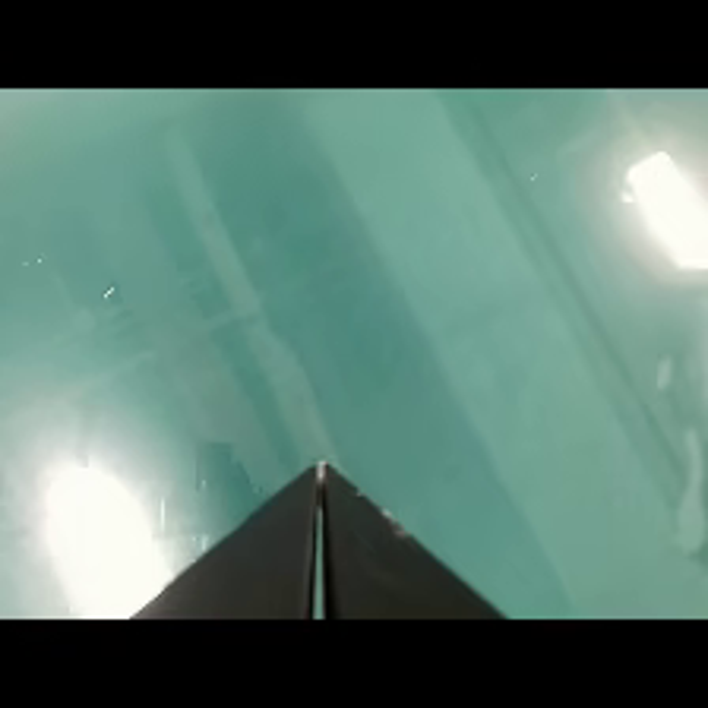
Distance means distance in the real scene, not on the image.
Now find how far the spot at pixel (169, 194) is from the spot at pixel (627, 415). Estimated: 322 mm.
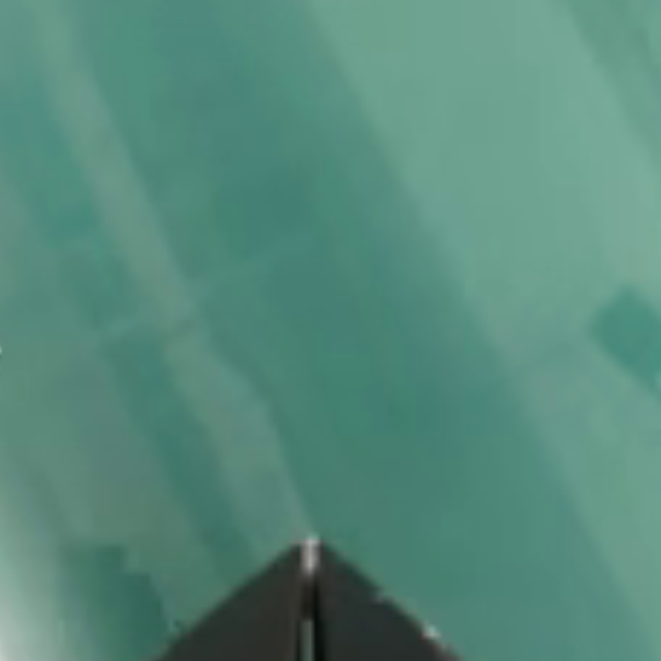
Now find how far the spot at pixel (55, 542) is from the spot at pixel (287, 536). Estimated: 73 mm.
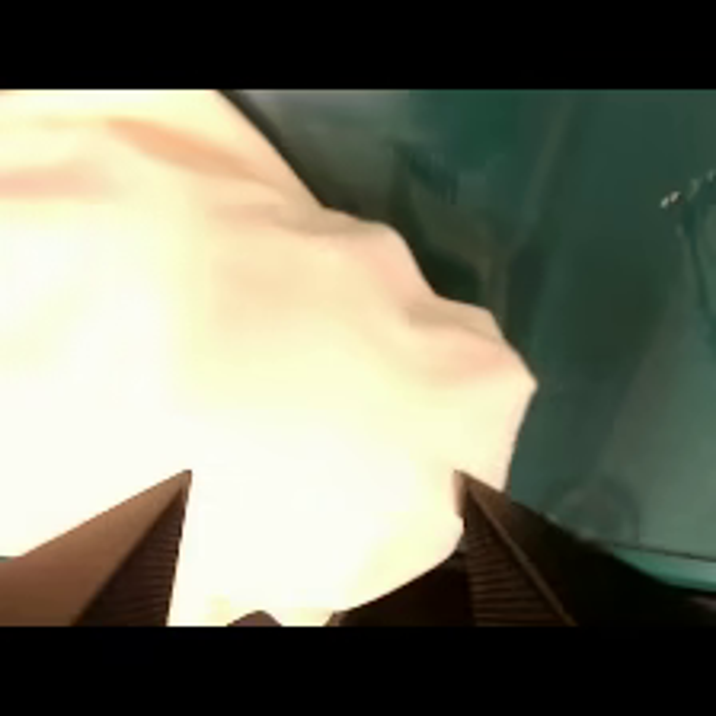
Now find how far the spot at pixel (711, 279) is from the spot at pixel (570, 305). Estimated: 43 mm.
